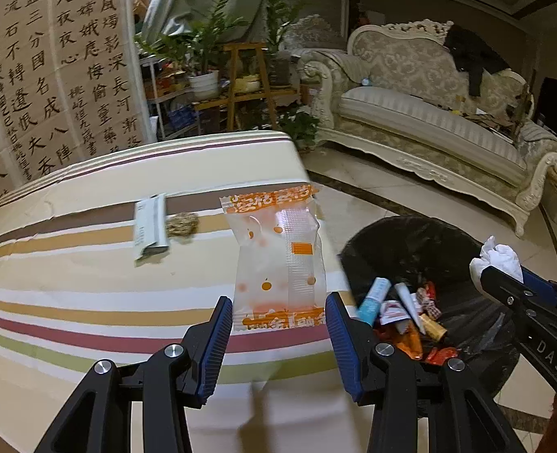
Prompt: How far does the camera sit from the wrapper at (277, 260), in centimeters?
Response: 11.3 cm.

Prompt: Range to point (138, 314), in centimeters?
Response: 15.1 cm.

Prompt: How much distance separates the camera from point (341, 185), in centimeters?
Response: 137.4 cm.

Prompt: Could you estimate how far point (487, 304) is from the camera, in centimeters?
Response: 24.6 cm.

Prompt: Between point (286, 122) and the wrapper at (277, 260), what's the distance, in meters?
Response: 1.425 m.

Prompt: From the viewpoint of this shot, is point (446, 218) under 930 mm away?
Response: Nope.

